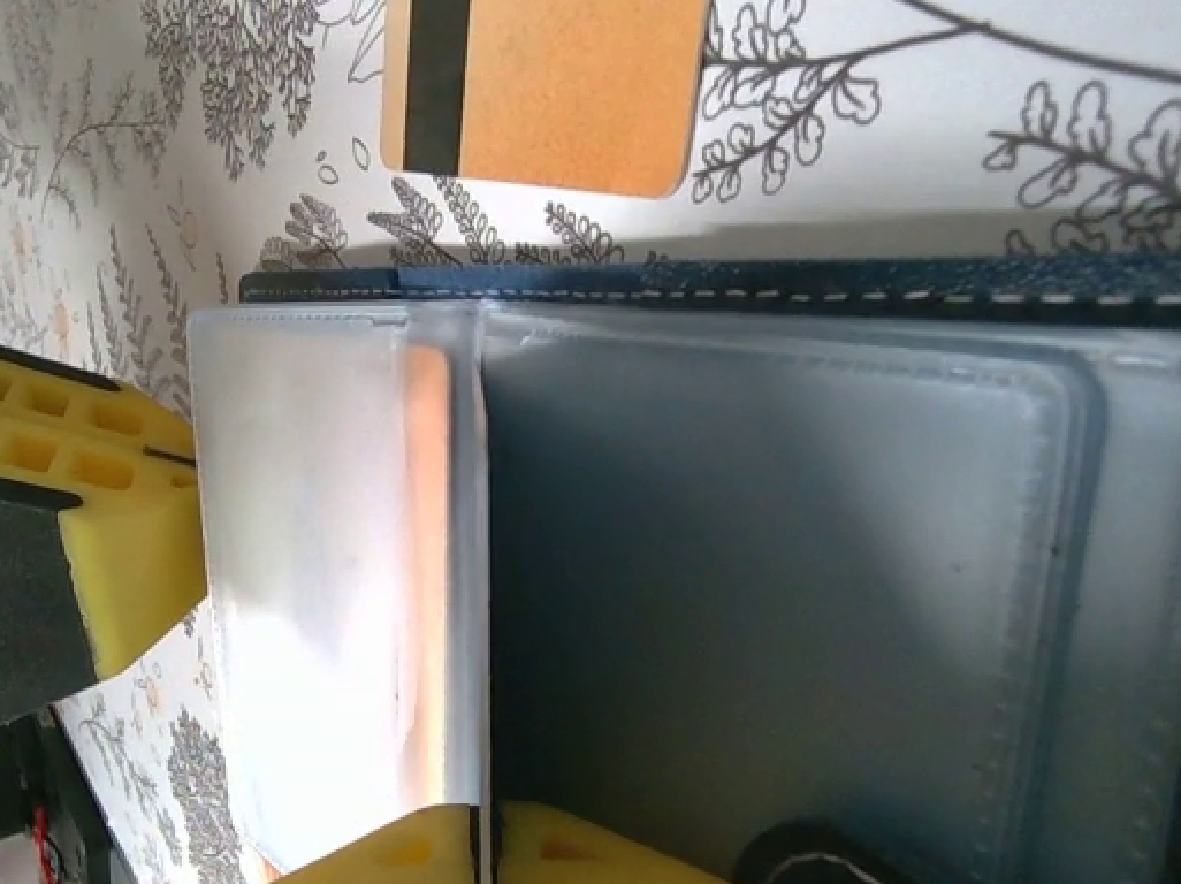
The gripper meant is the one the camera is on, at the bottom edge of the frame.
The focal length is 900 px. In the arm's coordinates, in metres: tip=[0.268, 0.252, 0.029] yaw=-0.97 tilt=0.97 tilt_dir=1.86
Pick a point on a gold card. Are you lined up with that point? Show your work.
Gold card: pixel (546, 61)
Spot straight below the gripper: (586, 807)
Error right in the image ≈ -0.008 m
Error up in the image ≈ 0.082 m
Image right, in the arm's axes = (cos(yaw), sin(yaw)) = (cos(-0.97), sin(-0.97)) = (0.565, -0.825)
Image up, in the arm's axes = (-sin(yaw), cos(yaw)) = (0.825, 0.565)
Move = error right × image right + error up × image up = -0.008 × (0.565, -0.825) + 0.082 × (0.825, 0.565) = (0.063, 0.053) m
Goal = tip + move = (0.268, 0.252) + (0.063, 0.053) = (0.331, 0.305) m
Length of the move = √(0.063² + 0.053²) = 0.082 m
Lined up (within 0.02 m)? 0.082 ≥ 0.02, so no
